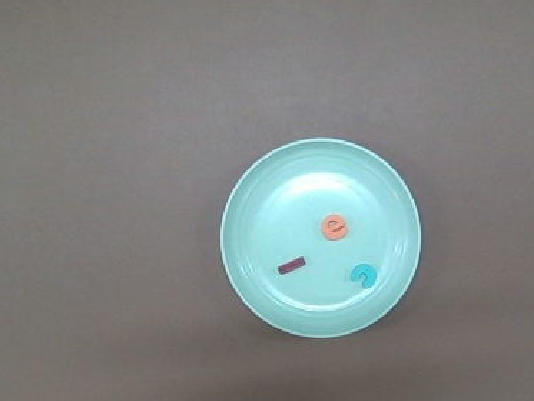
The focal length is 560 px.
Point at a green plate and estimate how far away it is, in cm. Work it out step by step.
Location: (282, 198)
Endpoints: (221, 238), (421, 238)
Span in the image = 421 − 221 = 200 px
True span ≈ 19.8 cm
Depth = focal length × true span / span in the image = 560 × 19.8 / 200 = 55.4 cm
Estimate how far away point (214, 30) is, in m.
0.550
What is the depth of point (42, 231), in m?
0.574
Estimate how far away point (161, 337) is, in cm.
58.5
